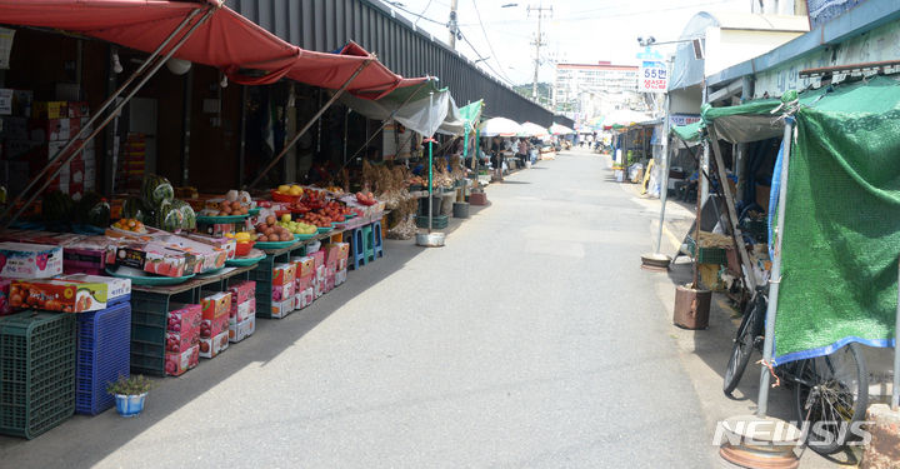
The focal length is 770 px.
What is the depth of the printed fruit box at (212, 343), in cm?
706.4
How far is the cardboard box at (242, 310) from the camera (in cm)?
763.3
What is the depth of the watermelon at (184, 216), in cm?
791.8
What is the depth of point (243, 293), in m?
7.590
